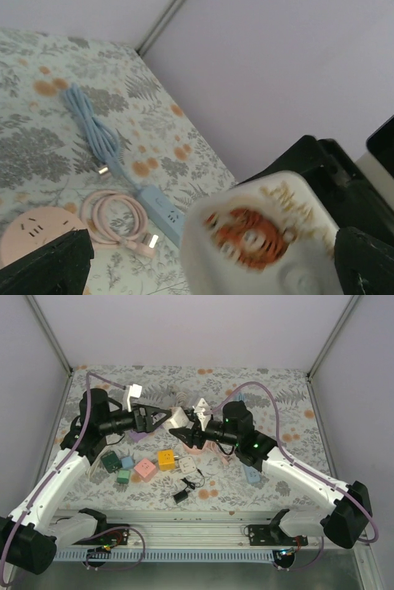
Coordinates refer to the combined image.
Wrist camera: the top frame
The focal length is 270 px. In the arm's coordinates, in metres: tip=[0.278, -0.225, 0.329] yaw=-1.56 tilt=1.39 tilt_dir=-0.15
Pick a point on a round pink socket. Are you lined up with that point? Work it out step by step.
Round pink socket: at (30, 230)
Where the gripper would land if lowered vertically: (206, 245)
Error right in the image ≈ -0.038 m
Error up in the image ≈ 0.131 m
Image right, in the arm's axes = (cos(yaw), sin(yaw)) = (cos(-1.56), sin(-1.56)) = (0.011, -1.000)
Image up, in the arm's axes = (-sin(yaw), cos(yaw)) = (1.000, 0.011)
Move = error right · image right + error up · image up = -0.038 · (0.011, -1.000) + 0.131 · (1.000, 0.011) = (0.131, 0.039) m
Goal = tip + move = (0.278, -0.225) + (0.131, 0.039) = (0.409, -0.186) m
Distance to move = √(0.131² + 0.039²) = 0.137 m
Lined up (within 0.02 m)? 0.137 ≥ 0.02, so no
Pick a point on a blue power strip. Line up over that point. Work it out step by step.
Blue power strip: at (160, 209)
Where the gripper would land if lowered vertically: (206, 245)
Error right in the image ≈ 0.136 m (as if seen from straight overhead; perspective puts the point's pixel left of the landing spot)
Error up in the image ≈ 0.254 m
Image right, in the arm's axes = (cos(yaw), sin(yaw)) = (cos(-1.56), sin(-1.56)) = (0.011, -1.000)
Image up, in the arm's axes = (-sin(yaw), cos(yaw)) = (1.000, 0.011)
Move = error right · image right + error up · image up = 0.136 · (0.011, -1.000) + 0.254 · (1.000, 0.011) = (0.255, -0.133) m
Goal = tip + move = (0.278, -0.225) + (0.255, -0.133) = (0.533, -0.358) m
Distance to move = √(0.255² + (-0.133)²) = 0.288 m
Lined up before the move (within 0.02 m)? 0.288 ≥ 0.02, so no
